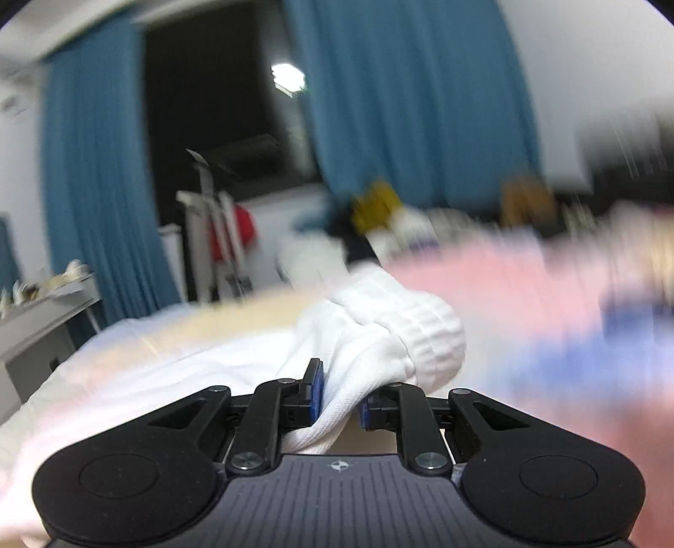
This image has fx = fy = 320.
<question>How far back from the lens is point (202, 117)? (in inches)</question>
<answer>60.0 in</answer>
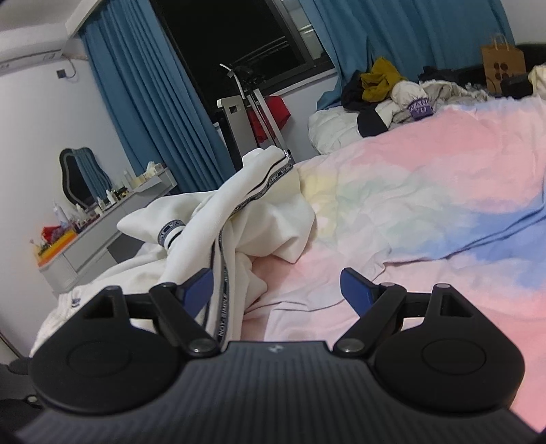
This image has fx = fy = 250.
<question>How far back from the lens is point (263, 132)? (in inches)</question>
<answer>62.9 in</answer>
